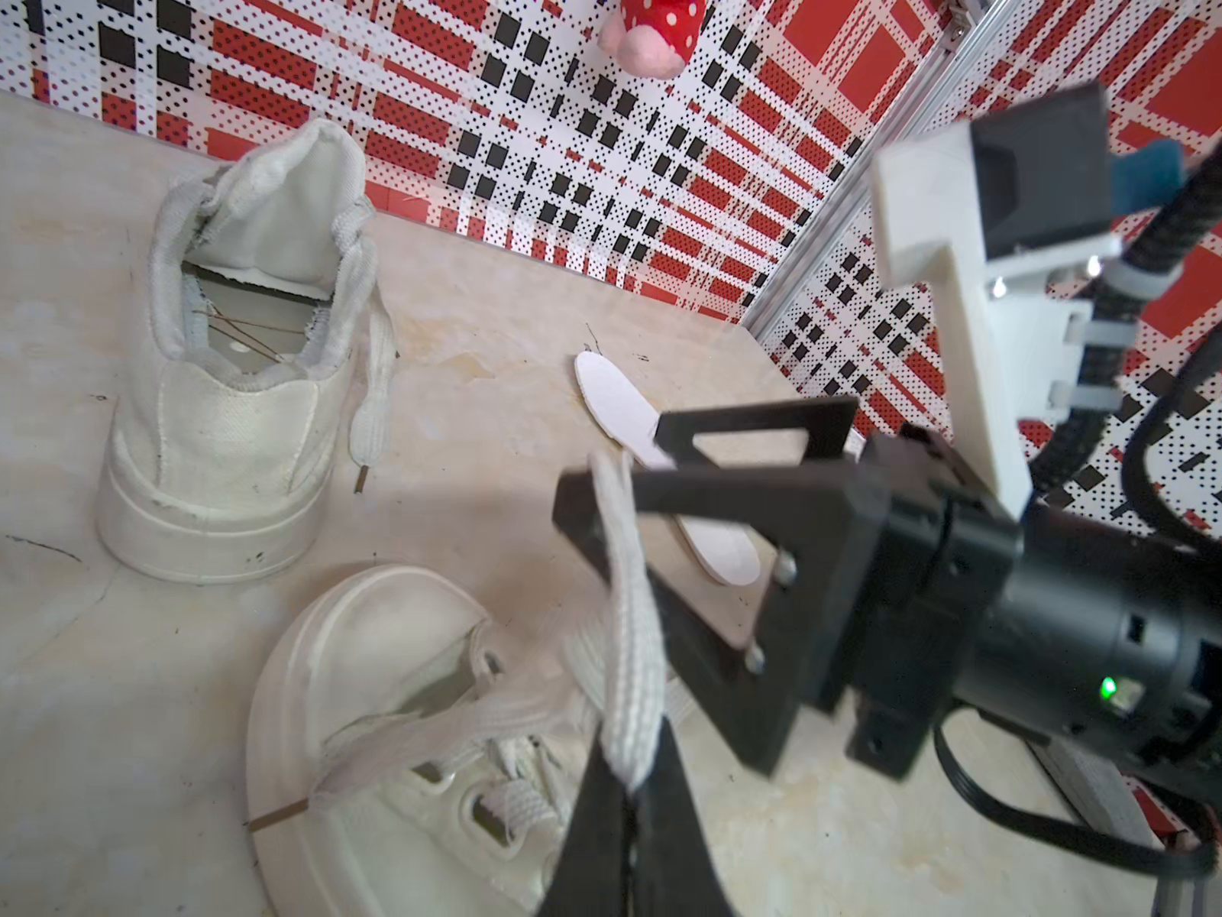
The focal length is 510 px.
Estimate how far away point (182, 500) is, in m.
0.184
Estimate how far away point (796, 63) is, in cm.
59.4
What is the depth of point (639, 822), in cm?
6.9
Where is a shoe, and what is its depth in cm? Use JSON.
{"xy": [262, 259], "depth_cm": 27.9}
